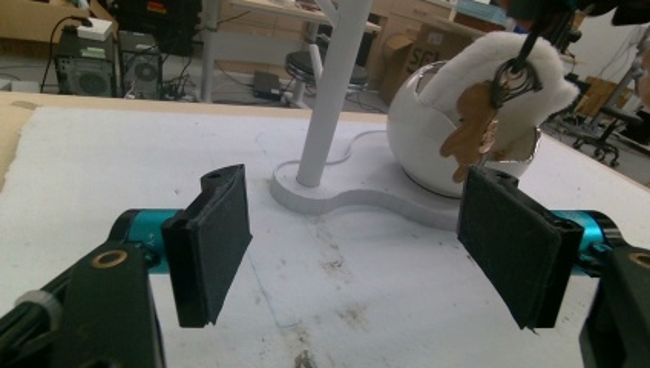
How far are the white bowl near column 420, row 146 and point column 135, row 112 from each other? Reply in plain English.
The distance of the white bowl near column 420, row 146 from point column 135, row 112 is about 0.275 m.
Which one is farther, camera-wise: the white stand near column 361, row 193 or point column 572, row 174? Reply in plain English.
Of the white stand near column 361, row 193 and point column 572, row 174, the more remote from the camera is point column 572, row 174.
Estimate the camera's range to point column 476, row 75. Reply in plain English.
Relative to the camera, point column 476, row 75 sits at a depth of 0.254 m.
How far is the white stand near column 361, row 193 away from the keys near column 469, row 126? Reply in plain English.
The real-world distance between the white stand near column 361, row 193 and the keys near column 469, row 126 is approximately 0.102 m.
